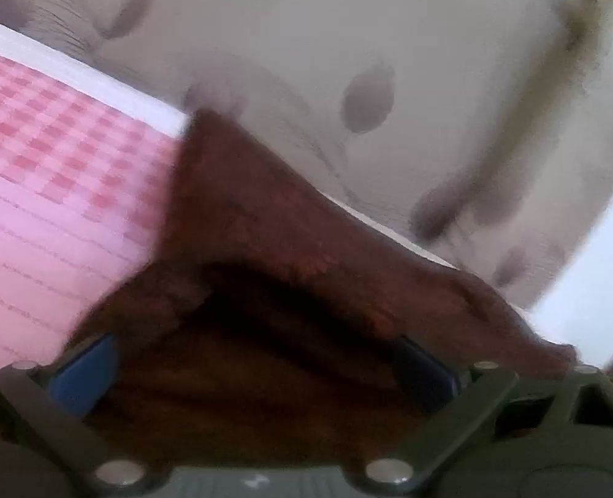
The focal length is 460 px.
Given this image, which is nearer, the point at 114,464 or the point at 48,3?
the point at 114,464

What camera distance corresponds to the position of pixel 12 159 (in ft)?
0.672

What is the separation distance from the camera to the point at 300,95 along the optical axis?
0.431m

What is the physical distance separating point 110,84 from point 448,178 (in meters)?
0.368

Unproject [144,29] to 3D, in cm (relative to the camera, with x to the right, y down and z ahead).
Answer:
(-14.7, -20.5, 37.4)

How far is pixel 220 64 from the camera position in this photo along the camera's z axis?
401mm

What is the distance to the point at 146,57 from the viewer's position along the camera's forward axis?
0.384 m

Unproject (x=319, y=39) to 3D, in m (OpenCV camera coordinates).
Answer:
(0.016, -0.198, 0.404)

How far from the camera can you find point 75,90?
1.038ft

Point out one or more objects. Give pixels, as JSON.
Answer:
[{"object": "dark red fuzzy cloth", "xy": [262, 219]}]

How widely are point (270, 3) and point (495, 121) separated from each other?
0.897 feet

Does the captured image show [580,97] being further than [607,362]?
No

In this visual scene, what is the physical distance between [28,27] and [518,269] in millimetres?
650

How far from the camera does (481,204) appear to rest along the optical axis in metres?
0.502

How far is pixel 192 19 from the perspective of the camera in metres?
0.376

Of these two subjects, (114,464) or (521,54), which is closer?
(114,464)

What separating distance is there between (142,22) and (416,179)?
1.078 feet

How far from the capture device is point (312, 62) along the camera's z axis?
415 millimetres
